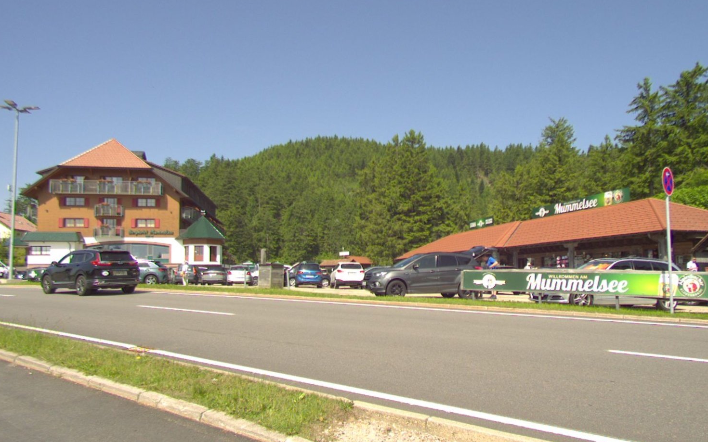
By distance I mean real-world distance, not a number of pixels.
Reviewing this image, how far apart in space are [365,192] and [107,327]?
70.6 meters

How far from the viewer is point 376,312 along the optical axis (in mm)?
11413

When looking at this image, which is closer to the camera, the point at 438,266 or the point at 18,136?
the point at 438,266

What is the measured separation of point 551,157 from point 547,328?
62514mm

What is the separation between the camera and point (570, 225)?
3558 cm

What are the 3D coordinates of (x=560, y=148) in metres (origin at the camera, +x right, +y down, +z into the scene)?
(28.55, -9.63, 65.00)

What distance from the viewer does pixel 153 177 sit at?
70746 mm

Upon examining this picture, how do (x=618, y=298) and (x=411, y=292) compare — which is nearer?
(x=618, y=298)

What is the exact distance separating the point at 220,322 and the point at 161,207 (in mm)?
65343

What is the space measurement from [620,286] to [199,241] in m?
64.8

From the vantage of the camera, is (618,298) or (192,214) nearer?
(618,298)

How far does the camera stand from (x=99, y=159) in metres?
69.1

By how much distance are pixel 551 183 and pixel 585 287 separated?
58.3 metres

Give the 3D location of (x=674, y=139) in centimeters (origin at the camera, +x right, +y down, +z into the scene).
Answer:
(3757, -933, 5466)

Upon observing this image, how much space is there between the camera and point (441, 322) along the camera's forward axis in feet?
31.5

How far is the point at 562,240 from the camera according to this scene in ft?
107

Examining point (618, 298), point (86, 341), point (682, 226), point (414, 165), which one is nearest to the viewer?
point (86, 341)

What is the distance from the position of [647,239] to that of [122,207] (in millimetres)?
65302

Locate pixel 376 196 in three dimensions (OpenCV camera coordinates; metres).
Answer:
(3.69, -3.67, 74.23)

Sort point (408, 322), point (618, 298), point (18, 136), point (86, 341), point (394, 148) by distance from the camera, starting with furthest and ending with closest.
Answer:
1. point (394, 148)
2. point (18, 136)
3. point (618, 298)
4. point (408, 322)
5. point (86, 341)

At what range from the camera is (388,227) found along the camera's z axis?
63968 millimetres

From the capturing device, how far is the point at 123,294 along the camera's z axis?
19036mm

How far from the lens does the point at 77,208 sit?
69299mm
